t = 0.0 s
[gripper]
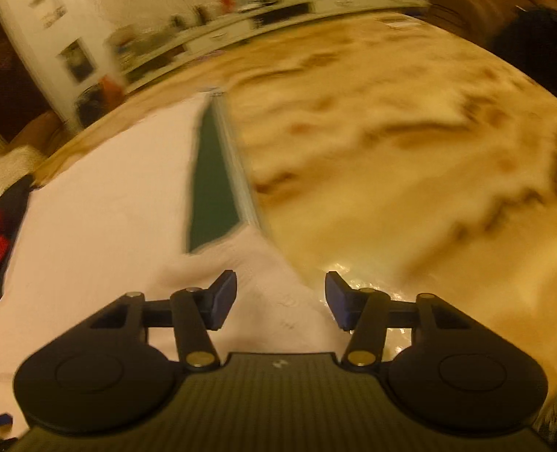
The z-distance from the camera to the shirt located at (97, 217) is 260 millimetres.
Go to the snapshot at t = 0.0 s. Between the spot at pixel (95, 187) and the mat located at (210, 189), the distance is 175 millimetres.
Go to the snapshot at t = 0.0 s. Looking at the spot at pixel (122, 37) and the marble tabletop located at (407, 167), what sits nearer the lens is the marble tabletop located at (407, 167).
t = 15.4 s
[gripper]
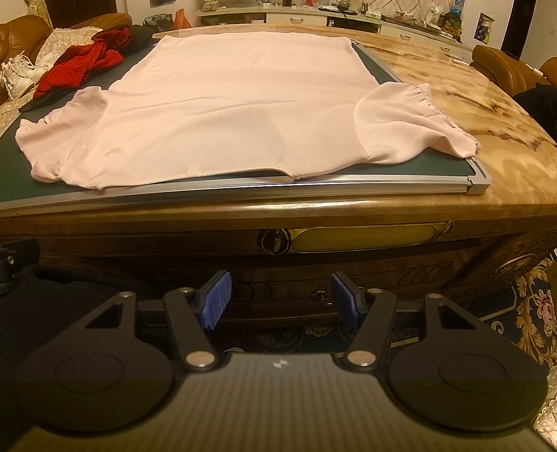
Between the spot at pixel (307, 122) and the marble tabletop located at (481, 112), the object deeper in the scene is the marble tabletop located at (481, 112).
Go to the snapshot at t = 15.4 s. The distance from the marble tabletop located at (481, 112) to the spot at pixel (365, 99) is 354 millimetres.
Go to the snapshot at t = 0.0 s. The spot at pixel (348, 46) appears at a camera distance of 398 millimetres.
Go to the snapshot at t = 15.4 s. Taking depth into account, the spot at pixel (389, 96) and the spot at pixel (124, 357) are 457 millimetres apart.
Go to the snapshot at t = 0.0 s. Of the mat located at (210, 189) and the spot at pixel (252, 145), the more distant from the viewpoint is the spot at pixel (252, 145).
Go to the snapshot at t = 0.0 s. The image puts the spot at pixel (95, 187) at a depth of 290 millimetres.
